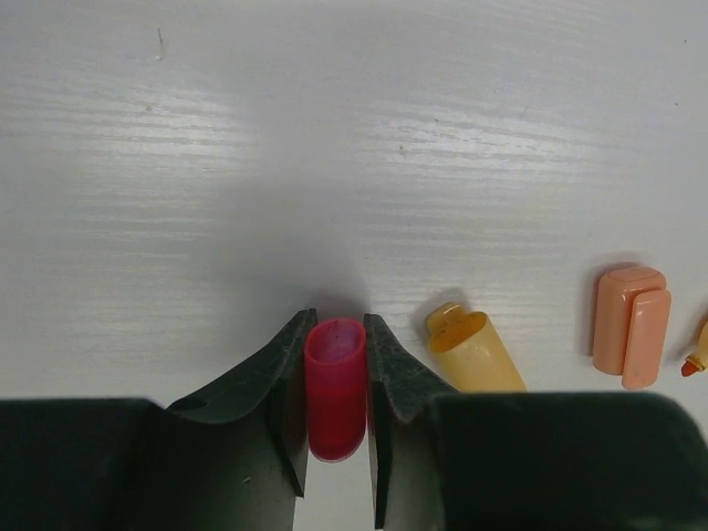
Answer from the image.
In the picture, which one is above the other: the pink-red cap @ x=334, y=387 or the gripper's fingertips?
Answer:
In the picture, the gripper's fingertips are above the pink-red cap @ x=334, y=387.
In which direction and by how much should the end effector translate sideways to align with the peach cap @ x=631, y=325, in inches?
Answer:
My estimate is 4.1 inches to the right.
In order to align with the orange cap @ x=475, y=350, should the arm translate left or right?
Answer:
From what I can see, right.
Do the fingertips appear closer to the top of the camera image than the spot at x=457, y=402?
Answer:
Yes.
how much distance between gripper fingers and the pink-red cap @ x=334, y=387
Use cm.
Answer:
roughly 3.9 centimetres
